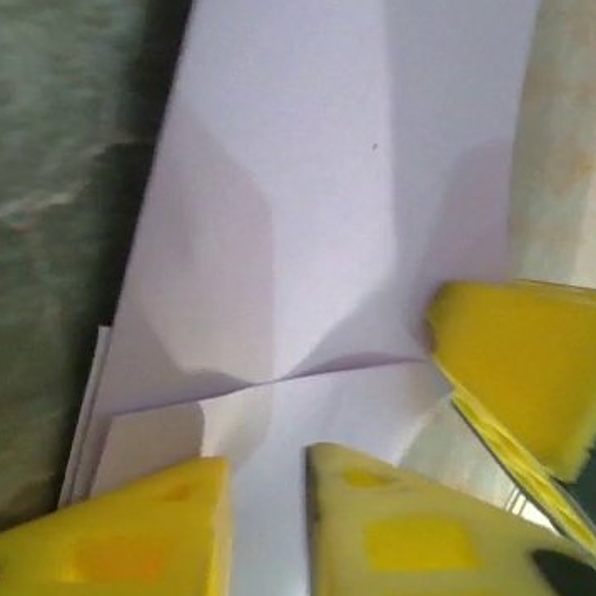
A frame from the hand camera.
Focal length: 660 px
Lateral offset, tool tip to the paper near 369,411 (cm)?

2.0 cm right

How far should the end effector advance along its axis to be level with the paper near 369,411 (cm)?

4.0 cm

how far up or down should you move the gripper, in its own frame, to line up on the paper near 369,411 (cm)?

2.1 cm down

